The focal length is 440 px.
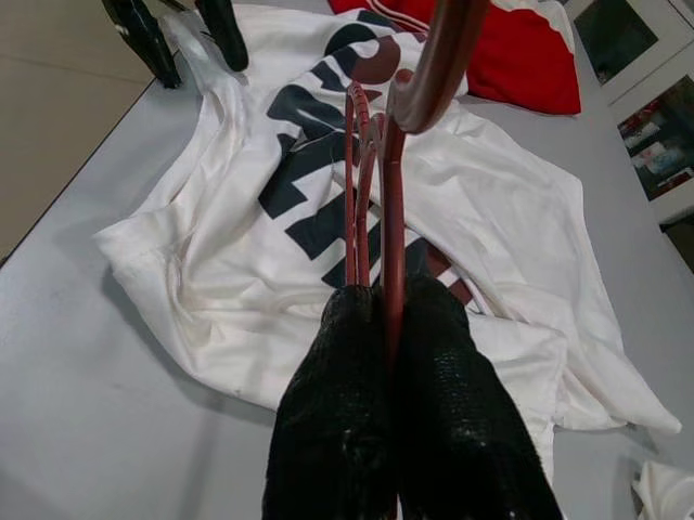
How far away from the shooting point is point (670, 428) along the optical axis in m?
0.381

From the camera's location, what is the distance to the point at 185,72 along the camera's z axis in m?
0.316

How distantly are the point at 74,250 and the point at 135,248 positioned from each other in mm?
29

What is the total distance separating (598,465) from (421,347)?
37.3 centimetres

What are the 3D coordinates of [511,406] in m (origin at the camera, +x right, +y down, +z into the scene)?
(0.023, 0.021, 0.062)

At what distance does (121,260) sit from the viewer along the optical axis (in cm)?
20.6

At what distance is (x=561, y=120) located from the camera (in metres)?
0.732

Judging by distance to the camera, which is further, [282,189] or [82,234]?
[282,189]

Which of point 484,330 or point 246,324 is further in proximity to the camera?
point 484,330

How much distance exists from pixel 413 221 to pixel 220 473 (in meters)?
0.221

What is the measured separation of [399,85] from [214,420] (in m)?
0.192

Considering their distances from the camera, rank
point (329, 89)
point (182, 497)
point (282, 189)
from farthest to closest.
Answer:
point (329, 89)
point (282, 189)
point (182, 497)

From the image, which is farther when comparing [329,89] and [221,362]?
[329,89]

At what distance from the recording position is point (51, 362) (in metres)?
0.188

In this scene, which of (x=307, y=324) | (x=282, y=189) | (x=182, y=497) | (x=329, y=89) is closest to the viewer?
(x=182, y=497)

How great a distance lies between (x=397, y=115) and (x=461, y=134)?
44.9 centimetres

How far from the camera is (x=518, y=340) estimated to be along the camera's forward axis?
1.076ft

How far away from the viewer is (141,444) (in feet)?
0.627

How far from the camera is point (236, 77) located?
1.085 feet

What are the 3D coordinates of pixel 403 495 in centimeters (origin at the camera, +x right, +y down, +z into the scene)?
(0.8, 3.4, 6.2)

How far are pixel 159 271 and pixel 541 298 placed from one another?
12.31 inches

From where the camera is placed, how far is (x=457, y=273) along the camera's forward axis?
347 mm

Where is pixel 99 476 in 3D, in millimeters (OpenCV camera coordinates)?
(-100, 89, 178)
